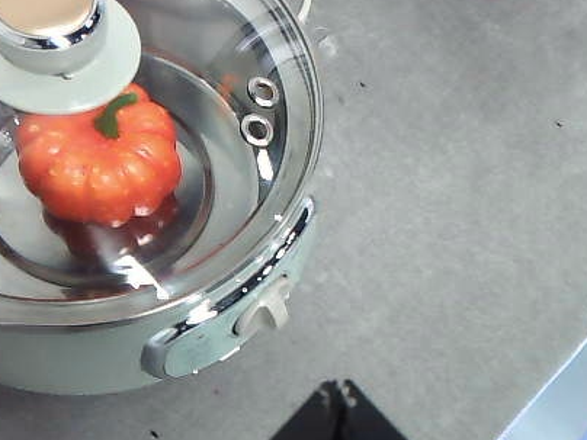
Input: Compute the depth of the orange pumpkin at pixel (99, 159) in camera coordinates. Report lengths in inches.
Output: 13.7 inches
Input: From this vantage point, how far off is the pot at pixel (82, 326) (inches)?
Output: 11.0 inches
Input: From the camera's viewpoint, is the spot at pixel (47, 164) closer in than the spot at pixel (193, 192)? Return a boolean.
Output: true
Input: In this picture, how far from the camera is the spot at pixel (440, 360) (inches)?
Output: 17.1 inches
Input: camera to the spot at pixel (37, 192) distance pls
Report lengths in inches.
Output: 13.8 inches
Input: What's the camera's distance to the spot at pixel (16, 420) (inches)?
Output: 15.2 inches
Input: Where along the depth axis is the spot at pixel (215, 388), counting from the camera (inches)?
Output: 16.1 inches
